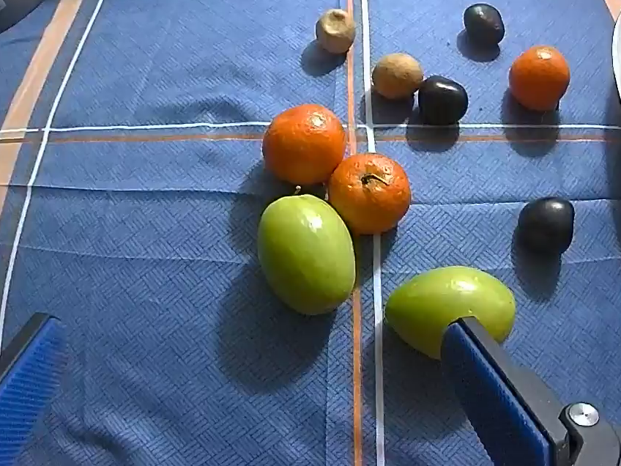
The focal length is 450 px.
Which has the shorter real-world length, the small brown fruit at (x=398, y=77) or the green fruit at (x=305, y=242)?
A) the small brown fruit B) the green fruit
A
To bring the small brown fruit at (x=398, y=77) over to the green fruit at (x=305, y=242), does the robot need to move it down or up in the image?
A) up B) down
B
